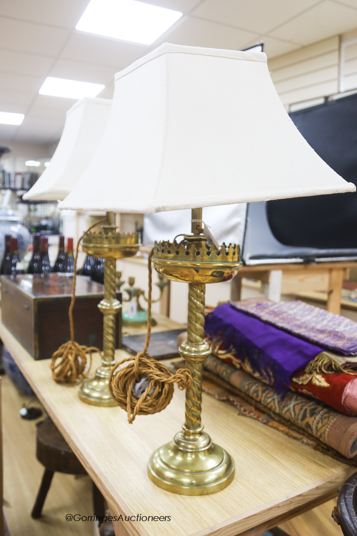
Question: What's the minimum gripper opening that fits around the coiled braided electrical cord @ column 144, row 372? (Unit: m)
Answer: Probably around 0.134 metres.

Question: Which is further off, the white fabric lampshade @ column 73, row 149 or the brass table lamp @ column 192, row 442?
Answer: The white fabric lampshade sits farther back.

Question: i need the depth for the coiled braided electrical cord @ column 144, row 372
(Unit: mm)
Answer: Roughly 983 millimetres from the viewpoint.

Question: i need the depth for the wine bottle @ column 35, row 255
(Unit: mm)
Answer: Roughly 2344 millimetres from the viewpoint.

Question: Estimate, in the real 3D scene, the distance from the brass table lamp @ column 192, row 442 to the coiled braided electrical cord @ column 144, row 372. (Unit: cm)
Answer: Somewhere around 14.2 centimetres.

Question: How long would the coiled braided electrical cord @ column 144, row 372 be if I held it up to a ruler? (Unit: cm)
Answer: About 28.9 centimetres.

